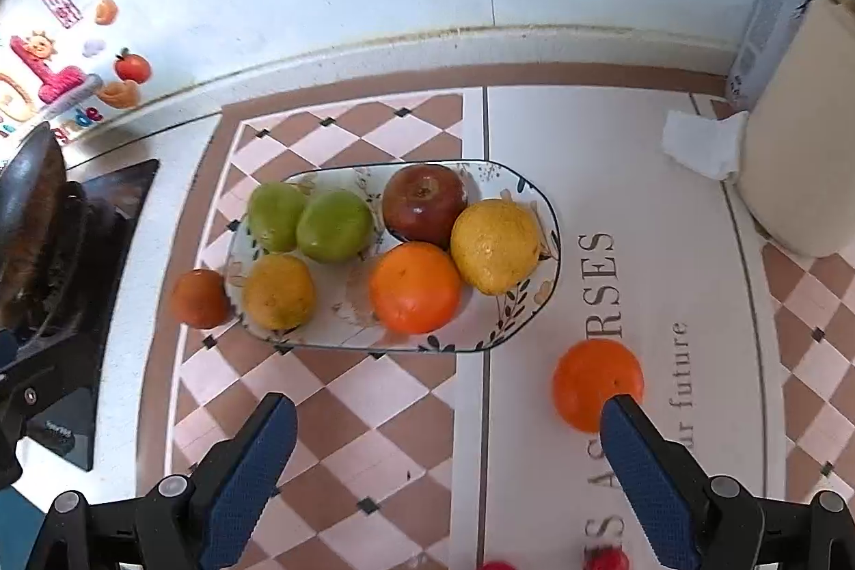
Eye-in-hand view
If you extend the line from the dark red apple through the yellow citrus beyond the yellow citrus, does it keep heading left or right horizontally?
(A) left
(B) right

A

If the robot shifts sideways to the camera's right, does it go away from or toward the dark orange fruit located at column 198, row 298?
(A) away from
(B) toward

A

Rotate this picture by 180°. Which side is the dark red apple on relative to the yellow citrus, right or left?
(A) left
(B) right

A

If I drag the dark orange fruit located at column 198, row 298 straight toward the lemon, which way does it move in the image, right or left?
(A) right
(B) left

A

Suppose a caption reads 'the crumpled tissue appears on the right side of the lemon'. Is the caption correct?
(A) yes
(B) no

A

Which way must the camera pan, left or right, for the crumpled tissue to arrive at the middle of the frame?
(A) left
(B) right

B

